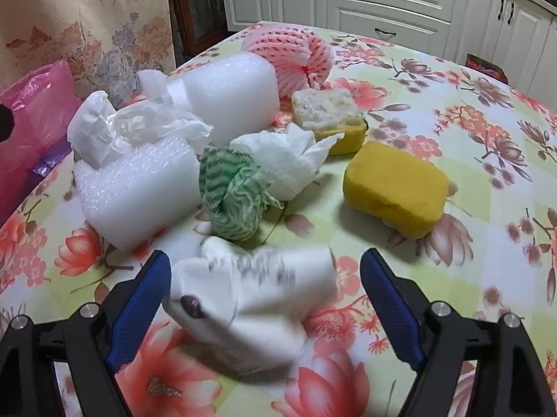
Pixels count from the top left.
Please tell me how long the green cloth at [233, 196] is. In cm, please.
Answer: Probably 4.9 cm.
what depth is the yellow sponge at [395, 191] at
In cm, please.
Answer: It's about 15.2 cm away.
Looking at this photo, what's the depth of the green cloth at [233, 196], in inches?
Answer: It's about 4.8 in away.
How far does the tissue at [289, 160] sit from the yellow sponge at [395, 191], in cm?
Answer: Approximately 6.7 cm.
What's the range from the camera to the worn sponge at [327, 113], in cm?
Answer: It's 20.8 cm away.
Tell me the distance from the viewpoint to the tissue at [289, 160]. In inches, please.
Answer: 6.5 in, roughly.
